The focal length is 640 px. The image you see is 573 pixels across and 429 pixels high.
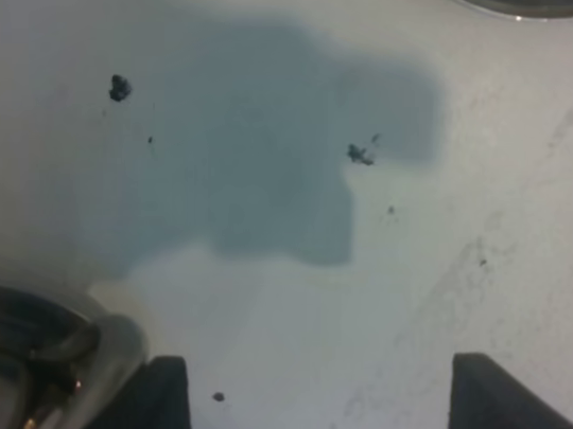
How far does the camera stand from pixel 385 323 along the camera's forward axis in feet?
0.582

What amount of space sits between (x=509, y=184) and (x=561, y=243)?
2.3cm

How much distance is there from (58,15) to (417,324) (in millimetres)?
118

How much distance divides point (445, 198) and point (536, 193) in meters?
0.023

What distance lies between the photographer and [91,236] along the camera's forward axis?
0.165 meters

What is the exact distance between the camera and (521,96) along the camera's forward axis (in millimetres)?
153

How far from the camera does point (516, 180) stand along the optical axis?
162 millimetres

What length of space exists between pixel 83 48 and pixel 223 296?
7.1 cm

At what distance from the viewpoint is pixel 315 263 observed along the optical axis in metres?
0.169

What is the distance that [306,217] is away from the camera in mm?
164

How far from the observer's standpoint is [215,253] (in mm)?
168

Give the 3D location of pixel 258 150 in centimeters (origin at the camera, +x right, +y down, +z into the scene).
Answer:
(-0.7, -1.5, 15.6)

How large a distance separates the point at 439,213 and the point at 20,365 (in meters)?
0.109

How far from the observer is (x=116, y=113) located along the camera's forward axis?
0.152 m

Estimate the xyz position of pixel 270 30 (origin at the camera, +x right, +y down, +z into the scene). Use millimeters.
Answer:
(-4, -41, 145)

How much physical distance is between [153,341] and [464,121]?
3.95 inches

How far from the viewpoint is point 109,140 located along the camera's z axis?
0.154 metres

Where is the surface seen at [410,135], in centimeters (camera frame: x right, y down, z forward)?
(3.0, -1.9, 15.6)
